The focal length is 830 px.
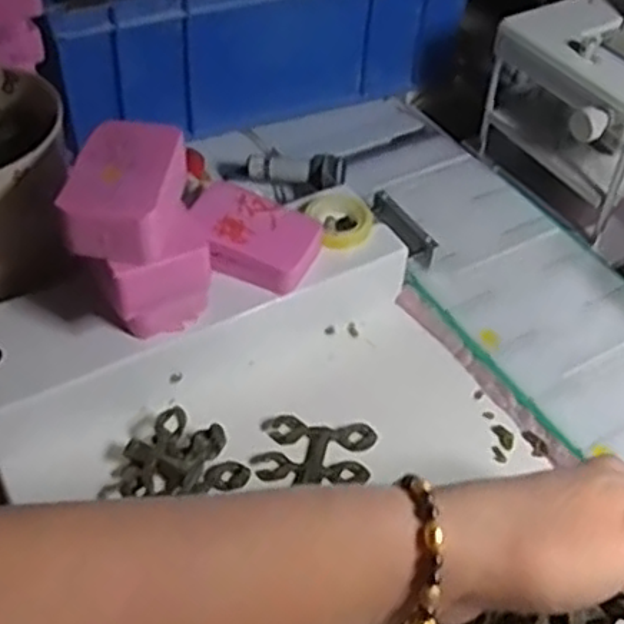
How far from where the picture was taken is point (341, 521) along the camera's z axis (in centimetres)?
26.3

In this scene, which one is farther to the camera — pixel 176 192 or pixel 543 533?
pixel 176 192

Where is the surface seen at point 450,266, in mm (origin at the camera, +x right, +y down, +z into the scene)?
(88, -29, 531)

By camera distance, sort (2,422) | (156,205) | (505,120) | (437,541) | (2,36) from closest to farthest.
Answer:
(437,541), (156,205), (2,422), (2,36), (505,120)

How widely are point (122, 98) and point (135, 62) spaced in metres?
0.029

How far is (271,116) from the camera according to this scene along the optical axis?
64.2cm

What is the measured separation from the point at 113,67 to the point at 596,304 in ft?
1.134

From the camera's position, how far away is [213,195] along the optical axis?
47.6 centimetres

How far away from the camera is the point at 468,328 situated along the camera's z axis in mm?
500

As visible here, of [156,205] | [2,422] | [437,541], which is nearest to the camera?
[437,541]

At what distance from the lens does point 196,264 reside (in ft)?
1.332

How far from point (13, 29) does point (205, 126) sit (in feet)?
0.559

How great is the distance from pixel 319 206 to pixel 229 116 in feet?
0.528

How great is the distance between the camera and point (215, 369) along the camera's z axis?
47.3 centimetres

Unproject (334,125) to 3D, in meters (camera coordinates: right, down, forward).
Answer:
(0.018, -0.150, 0.661)

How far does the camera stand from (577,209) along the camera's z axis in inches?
22.94

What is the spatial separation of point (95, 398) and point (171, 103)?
9.64 inches

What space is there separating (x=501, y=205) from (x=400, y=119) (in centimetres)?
13.9

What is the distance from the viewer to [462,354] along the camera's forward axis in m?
0.492

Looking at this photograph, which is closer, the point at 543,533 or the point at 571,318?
the point at 543,533

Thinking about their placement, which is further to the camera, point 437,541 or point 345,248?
point 345,248

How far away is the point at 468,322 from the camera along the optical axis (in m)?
0.502

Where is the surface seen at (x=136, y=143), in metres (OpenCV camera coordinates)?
(-0.086, -0.082, 0.404)
